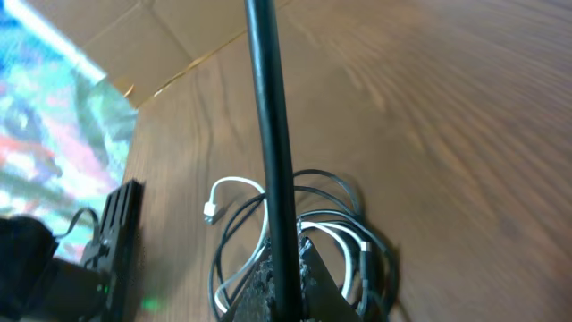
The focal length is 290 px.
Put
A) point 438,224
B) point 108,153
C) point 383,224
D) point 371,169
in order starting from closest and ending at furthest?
point 438,224, point 383,224, point 371,169, point 108,153

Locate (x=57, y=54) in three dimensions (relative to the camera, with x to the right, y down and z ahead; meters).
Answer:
(-0.536, -0.250, 0.681)

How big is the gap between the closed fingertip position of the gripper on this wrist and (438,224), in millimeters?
189

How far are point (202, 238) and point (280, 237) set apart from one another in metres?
0.316

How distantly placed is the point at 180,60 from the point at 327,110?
521 millimetres

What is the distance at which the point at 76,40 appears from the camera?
2.178 feet

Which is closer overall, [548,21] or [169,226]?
[548,21]

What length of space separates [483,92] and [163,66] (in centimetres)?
70.9

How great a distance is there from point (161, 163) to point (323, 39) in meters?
0.365

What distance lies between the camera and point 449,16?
38.4 centimetres

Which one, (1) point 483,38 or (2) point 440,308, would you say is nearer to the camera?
(2) point 440,308

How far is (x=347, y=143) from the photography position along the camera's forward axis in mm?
336

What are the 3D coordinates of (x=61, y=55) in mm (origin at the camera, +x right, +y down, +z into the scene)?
(-529, -249, 684)

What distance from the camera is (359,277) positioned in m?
0.237

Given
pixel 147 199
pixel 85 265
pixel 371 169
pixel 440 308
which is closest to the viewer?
pixel 440 308

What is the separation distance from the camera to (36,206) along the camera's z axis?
918 mm

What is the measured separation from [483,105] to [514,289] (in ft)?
0.558

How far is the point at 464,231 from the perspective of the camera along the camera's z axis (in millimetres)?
222

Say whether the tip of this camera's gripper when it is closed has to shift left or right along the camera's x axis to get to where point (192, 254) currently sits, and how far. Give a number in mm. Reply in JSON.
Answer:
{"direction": "left", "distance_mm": 109}

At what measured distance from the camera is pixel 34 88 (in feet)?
2.345

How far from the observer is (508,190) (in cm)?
22.4

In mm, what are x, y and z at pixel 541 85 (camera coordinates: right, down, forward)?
(236, -68, 263)

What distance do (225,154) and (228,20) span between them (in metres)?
0.437

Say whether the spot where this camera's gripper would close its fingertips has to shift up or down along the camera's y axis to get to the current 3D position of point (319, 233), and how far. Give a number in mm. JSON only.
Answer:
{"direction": "down", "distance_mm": 37}

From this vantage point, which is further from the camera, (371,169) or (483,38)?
(483,38)

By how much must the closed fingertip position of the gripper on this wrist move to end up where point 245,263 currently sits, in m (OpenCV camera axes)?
(-0.040, 0.074, 0.209)

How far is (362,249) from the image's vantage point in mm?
243
